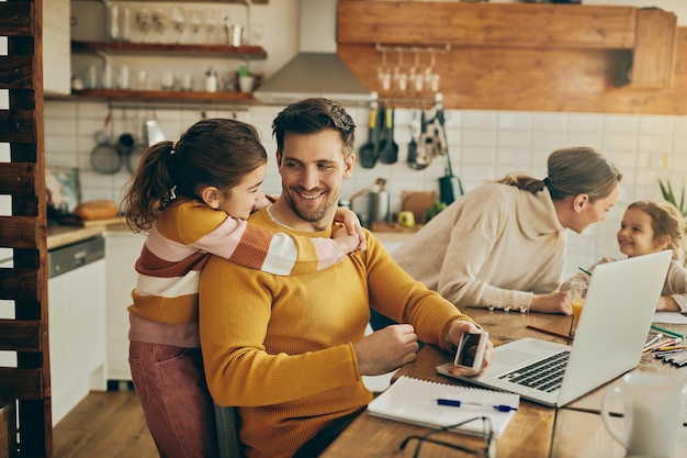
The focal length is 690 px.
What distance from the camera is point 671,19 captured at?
387cm

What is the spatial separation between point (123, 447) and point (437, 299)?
189 centimetres

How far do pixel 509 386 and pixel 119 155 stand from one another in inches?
133

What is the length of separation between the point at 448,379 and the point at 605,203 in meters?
1.19

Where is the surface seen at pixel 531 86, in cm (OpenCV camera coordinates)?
(112, -85, 410)

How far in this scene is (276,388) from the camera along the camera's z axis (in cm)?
127

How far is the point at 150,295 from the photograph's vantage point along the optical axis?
4.75 ft

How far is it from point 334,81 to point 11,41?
2158 millimetres

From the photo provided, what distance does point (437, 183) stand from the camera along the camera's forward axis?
4.14 meters

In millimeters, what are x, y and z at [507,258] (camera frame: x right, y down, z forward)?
(523, 95, 2195)

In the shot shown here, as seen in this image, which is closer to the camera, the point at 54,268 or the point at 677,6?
the point at 54,268

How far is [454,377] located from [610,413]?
291 mm

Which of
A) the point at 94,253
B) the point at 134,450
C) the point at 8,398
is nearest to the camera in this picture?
the point at 8,398

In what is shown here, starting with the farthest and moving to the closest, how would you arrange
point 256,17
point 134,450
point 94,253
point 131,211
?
point 256,17, point 94,253, point 134,450, point 131,211

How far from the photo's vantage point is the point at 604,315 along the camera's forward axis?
120 cm

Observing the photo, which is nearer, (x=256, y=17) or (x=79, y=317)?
(x=79, y=317)

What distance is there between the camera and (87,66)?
411 centimetres

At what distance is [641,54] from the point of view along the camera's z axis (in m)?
3.87

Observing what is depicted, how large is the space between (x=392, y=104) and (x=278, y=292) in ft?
9.30

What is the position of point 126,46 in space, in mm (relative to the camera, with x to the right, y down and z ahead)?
(-1234, -1037, 3918)

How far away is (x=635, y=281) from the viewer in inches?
50.1

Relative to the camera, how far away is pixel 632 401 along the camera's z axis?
96cm

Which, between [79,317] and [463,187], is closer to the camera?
[79,317]
